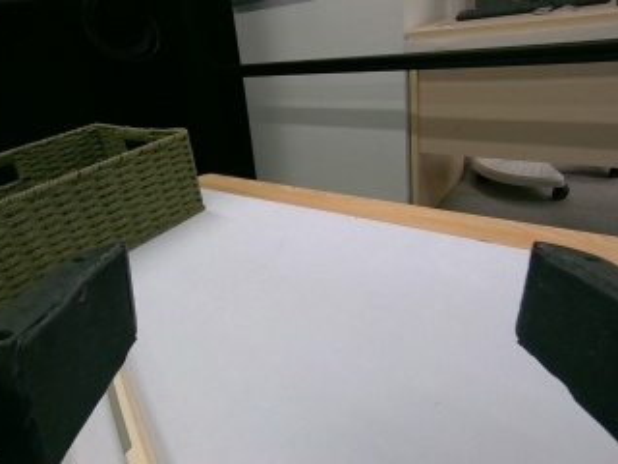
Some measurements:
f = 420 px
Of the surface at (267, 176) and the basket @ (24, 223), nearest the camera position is the basket @ (24, 223).
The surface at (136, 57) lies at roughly 117.0 centimeters from the camera.
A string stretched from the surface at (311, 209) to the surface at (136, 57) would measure 90.7 centimeters.
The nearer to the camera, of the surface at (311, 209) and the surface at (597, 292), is the surface at (597, 292).
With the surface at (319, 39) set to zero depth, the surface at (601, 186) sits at 28.9 centimeters.
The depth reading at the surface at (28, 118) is 98.0 centimeters.
